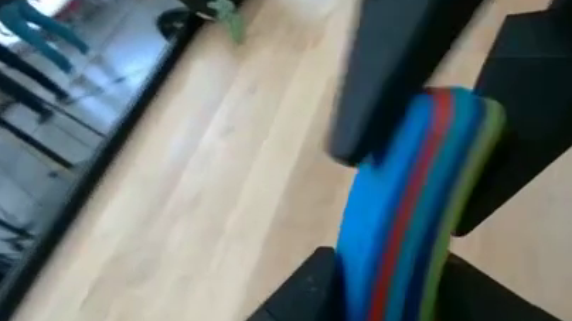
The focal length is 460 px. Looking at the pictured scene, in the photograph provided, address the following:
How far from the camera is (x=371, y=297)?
8.1cm

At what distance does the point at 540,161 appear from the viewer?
0.10 metres

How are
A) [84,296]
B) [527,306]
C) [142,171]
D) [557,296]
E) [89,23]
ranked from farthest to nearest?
[89,23]
[142,171]
[84,296]
[557,296]
[527,306]

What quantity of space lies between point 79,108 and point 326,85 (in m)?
3.81

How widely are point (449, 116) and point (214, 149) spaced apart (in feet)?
1.15

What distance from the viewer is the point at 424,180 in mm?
81

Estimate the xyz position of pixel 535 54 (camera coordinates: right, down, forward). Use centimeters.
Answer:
(6.5, -2.8, 11.5)

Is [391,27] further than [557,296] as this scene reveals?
No

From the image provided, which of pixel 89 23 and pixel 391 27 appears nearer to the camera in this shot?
pixel 391 27

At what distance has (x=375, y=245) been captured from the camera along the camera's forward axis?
3.17 inches

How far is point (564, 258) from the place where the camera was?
0.17 m

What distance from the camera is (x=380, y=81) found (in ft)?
0.29

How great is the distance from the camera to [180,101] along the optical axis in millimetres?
547

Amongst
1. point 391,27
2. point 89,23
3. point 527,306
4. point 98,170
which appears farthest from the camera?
point 89,23

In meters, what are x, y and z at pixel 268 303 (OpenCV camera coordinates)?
(-0.003, 0.024, 0.076)

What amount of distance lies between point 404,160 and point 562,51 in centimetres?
6.0

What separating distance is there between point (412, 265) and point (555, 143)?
5.1cm

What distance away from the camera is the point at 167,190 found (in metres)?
0.43

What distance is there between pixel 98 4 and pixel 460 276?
4.92 metres

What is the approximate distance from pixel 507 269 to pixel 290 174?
0.17 metres

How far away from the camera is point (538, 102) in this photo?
10.6cm

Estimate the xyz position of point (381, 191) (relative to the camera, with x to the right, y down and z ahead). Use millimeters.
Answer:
(18, 6, 83)

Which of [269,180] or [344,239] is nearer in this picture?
[344,239]
